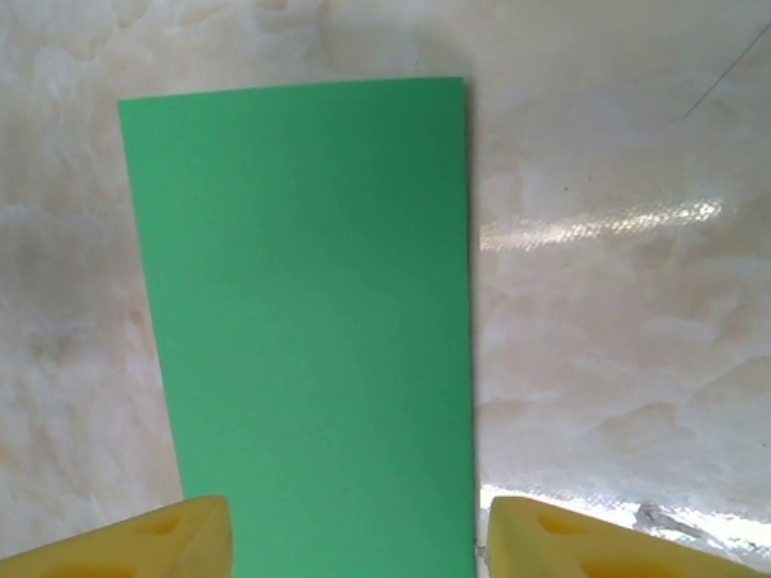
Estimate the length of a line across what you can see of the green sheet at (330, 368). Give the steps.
Actual size ~ 8.8 cm
Opposite edges: (163, 373), (469, 365)
Size in the image = sqrt((469 - 163)**2 + (373 - 365)**2) = 306 px
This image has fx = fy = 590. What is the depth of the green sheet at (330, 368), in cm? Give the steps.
Depth = focal length * actual size / size in the image = 590 * 8.8 / 306 = 17.0 cm
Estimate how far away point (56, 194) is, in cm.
27.3
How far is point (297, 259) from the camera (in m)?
0.161
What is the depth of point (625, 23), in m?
0.134
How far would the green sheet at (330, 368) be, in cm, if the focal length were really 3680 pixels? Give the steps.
Depth = focal length * actual size / size in the image = 3680 * 8.8 / 306 = 105.8 cm
